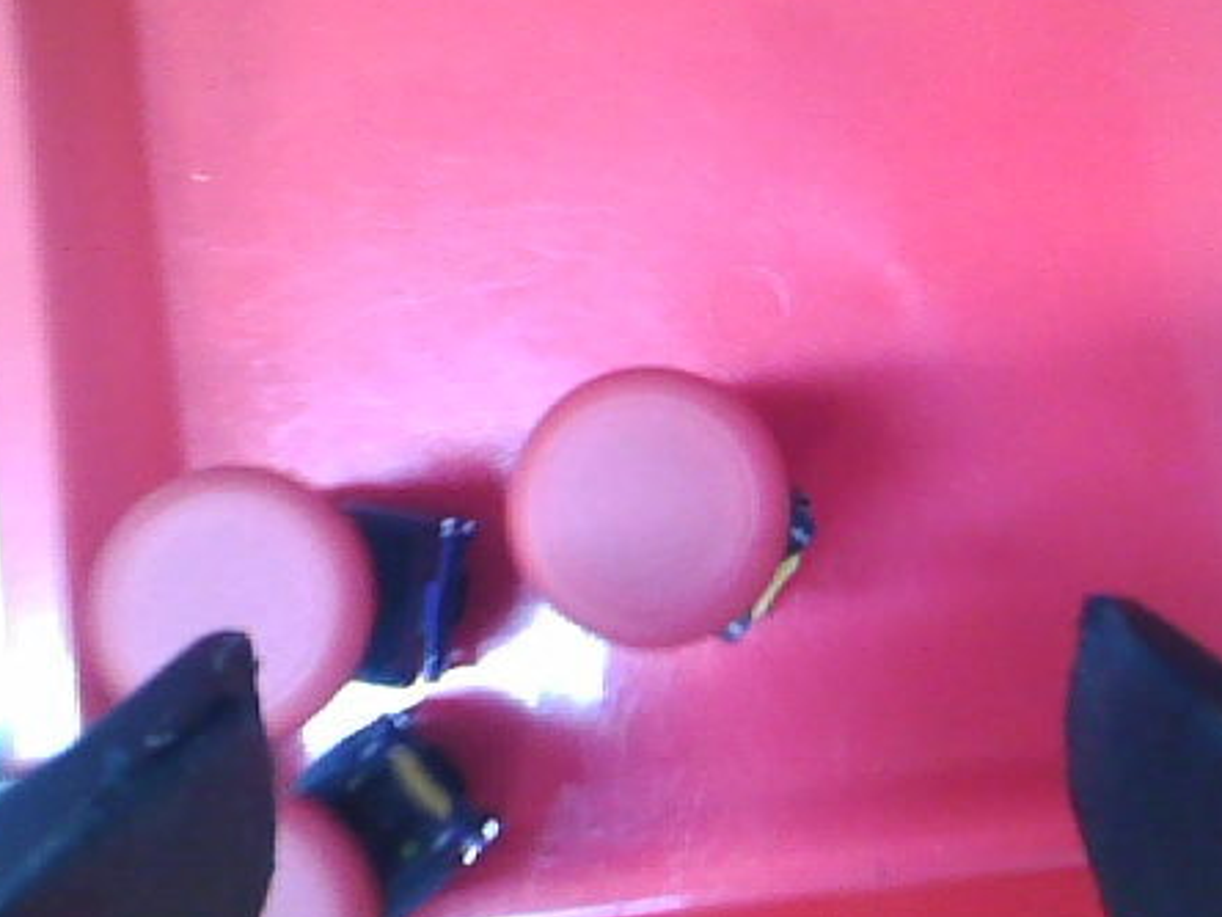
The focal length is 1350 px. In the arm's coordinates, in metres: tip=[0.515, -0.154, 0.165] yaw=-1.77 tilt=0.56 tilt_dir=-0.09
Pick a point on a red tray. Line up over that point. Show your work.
Red tray: pixel (1033, 100)
Spot straight below the gripper: (734, 669)
Gap right in the picture ≈ 0.060 m
Gap up in the picture ≈ 0.105 m
Picture right, in the arm's axes = (cos(yaw), sin(yaw)) = (cos(-1.77), sin(-1.77)) = (-0.198, -0.980)
Picture up, in the arm's axes = (-sin(yaw), cos(yaw)) = (0.980, -0.198)
Move = gap right × picture right + gap up × picture up = 0.060 × (-0.198, -0.980) + 0.105 × (0.980, -0.198) = (0.091, -0.080) m
Goal = tip + move = (0.515, -0.154) + (0.091, -0.080) = (0.606, -0.234) m
Distance to move = √(0.091² + (-0.080)²) = 0.121 m
Lined up already (within 0.02 m)? 0.121 ≥ 0.02, so no
